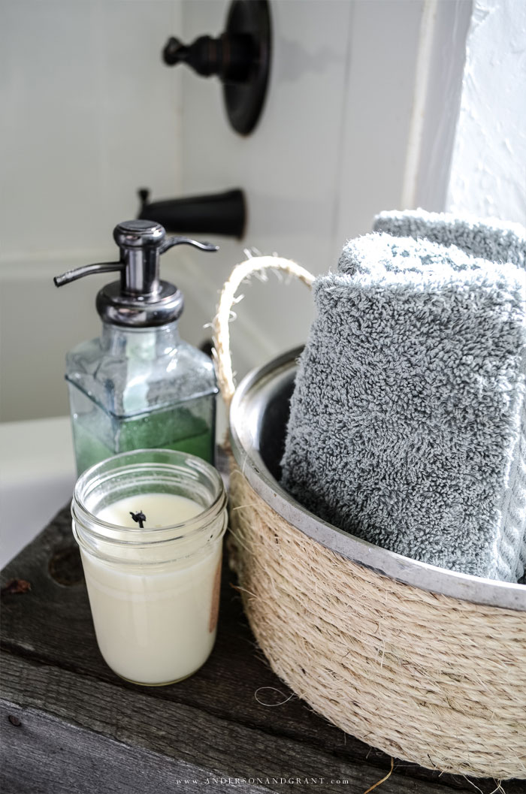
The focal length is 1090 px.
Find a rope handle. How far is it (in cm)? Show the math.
Location: (226, 312)
Opposite edges: (225, 404), (269, 256)
Apparent size = √((269 - 225)² + (404 - 256)²) = 154 px
Physical size ≈ 7.7 cm
Depth = focal length · physical size / apparent size = 1090 · 7.7 / 154 = 54.5 cm
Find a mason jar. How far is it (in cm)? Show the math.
Location: (152, 560)
Opposite edges: (146, 449), (157, 684)
Apparent size = √((157 - 146)² + (684 - 449)²) = 235 px
Physical size ≈ 11.1 cm
Depth = focal length · physical size / apparent size = 1090 · 11.1 / 235 = 51.5 cm
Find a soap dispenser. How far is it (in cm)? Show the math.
Location: (140, 360)
Opposite edges: (135, 222), (142, 446)
Apparent size = √((142 - 135)² + (446 - 222)²) = 224 px
Physical size ≈ 11.6 cm
Depth = focal length · physical size / apparent size = 1090 · 11.6 / 224 = 56.4 cm
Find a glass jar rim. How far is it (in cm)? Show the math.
Location: (137, 465)
Opposite edges: (71, 502), (224, 490)
Apparent size = √((224 - 71)² + (502 - 490)²) = 153 px
Physical size ≈ 7.2 cm
Depth = focal length · physical size / apparent size = 1090 · 7.2 / 153 = 51.3 cm
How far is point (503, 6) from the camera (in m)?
0.570
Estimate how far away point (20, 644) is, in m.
0.545
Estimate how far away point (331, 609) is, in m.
0.473
